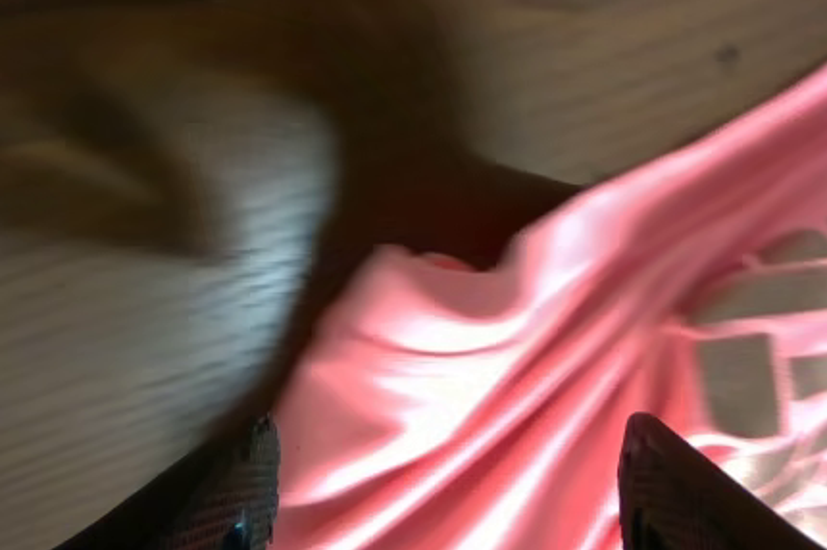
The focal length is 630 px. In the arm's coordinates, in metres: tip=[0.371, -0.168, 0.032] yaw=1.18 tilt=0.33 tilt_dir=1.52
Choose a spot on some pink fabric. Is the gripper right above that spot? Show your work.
Pink fabric: at (476, 379)
Where the gripper would land: (378, 328)
Gap right in the image ≈ 0.022 m
Gap up in the image ≈ -0.017 m
Image right, in the arm's axes = (cos(yaw), sin(yaw)) = (cos(1.18), sin(1.18)) = (0.381, 0.925)
Image up, in the arm's axes = (-sin(yaw), cos(yaw)) = (-0.925, 0.381)
Move = gap right * image right + gap up * image up = 0.022 * (0.381, 0.925) + (-0.017) * (-0.925, 0.381) = (0.024, 0.014) m
New position = tip + move = (0.371, -0.168) + (0.024, 0.014) = (0.395, -0.154) m
Distance to move = sqrt(0.024^2 + 0.014^2) = 0.028 m
Lined up (within 0.02 m)? 0.028 >= 0.02, so no
